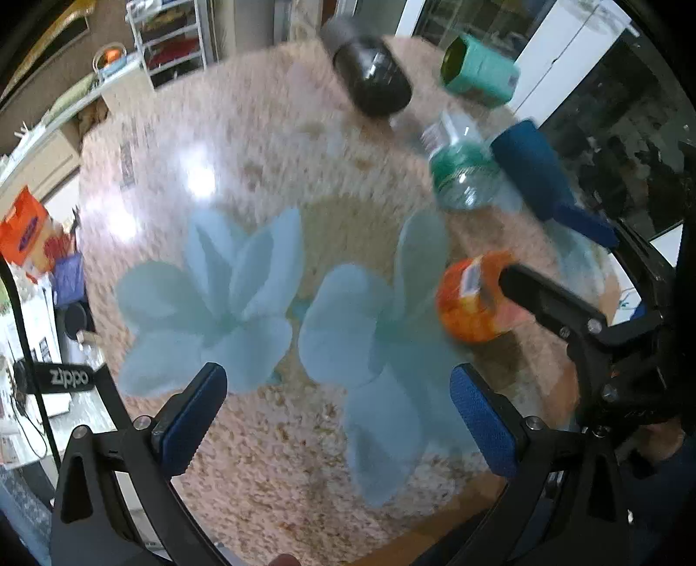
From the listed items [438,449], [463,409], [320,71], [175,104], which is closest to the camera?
[463,409]

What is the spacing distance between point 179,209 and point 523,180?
362 millimetres

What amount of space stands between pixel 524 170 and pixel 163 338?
391 mm

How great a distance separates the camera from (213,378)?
0.095 meters

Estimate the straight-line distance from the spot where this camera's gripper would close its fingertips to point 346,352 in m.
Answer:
0.058

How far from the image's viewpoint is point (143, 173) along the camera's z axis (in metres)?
0.196

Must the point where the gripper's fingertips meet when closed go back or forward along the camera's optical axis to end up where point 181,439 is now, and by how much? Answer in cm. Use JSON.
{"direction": "back", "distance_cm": 6.6}

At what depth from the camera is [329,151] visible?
0.229 meters

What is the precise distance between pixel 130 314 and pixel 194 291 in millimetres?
64

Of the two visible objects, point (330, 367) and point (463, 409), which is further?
point (330, 367)

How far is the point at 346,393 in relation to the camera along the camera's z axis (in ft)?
0.590

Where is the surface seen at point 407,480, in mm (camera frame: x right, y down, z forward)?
(52, 152, 168)

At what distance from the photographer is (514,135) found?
0.708 ft

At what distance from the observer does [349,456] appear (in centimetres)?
16.8

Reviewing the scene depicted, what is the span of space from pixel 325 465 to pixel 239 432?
66mm

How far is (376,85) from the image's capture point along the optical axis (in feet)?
0.651

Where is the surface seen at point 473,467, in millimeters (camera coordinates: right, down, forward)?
(116, 158, 177)

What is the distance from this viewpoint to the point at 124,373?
0.501 ft

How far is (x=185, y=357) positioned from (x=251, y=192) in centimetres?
14.2

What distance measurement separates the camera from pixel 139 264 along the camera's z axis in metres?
0.176

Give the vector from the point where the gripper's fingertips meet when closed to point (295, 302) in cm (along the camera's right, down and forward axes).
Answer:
(-3.4, -2.5, 6.0)

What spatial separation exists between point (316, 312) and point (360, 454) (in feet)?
0.365

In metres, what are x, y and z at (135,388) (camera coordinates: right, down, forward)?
(-0.163, 0.078, 0.152)

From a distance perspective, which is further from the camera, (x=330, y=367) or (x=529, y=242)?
(x=529, y=242)

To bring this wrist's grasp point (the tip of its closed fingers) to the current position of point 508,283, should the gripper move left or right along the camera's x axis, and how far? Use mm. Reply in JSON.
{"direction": "right", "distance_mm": 72}

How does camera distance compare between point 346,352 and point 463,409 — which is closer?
point 463,409

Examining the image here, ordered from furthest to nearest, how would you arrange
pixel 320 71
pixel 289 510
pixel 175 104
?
1. pixel 320 71
2. pixel 175 104
3. pixel 289 510
